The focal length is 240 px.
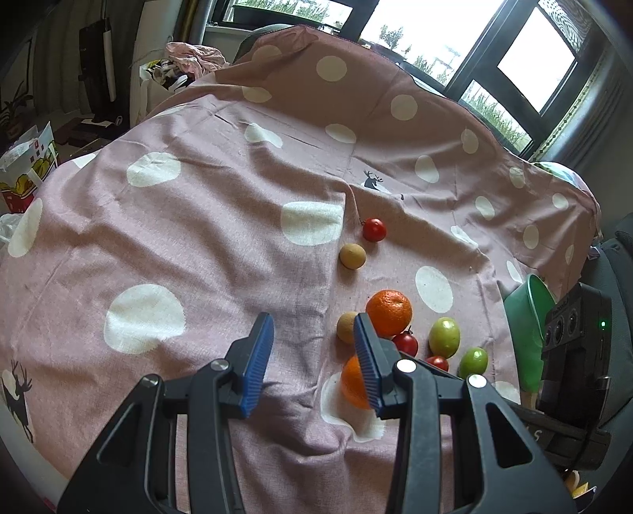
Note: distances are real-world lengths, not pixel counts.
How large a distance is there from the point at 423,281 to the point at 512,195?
510 millimetres

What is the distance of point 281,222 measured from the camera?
0.235 m

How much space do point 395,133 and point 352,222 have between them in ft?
1.094

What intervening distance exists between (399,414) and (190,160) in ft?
1.004

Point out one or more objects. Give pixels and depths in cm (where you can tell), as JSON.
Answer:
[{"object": "windows", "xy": [526, 66]}, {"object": "cloth", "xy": [206, 220], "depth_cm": 20.9}]

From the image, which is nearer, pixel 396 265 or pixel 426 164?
pixel 396 265

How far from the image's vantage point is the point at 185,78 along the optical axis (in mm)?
349

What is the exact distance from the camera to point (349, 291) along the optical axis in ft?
0.780

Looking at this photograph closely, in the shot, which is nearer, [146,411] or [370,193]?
[146,411]

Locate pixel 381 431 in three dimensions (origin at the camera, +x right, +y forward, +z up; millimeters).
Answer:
(53, 158, -142)

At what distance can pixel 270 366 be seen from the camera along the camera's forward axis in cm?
14.8

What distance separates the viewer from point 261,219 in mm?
235

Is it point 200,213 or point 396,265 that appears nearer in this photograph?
point 200,213

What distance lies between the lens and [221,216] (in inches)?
8.68

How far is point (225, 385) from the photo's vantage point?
0.069 metres

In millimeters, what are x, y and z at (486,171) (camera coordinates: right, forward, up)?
(450, 504, 233)

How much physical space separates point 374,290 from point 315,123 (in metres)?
0.363

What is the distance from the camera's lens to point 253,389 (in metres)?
0.074
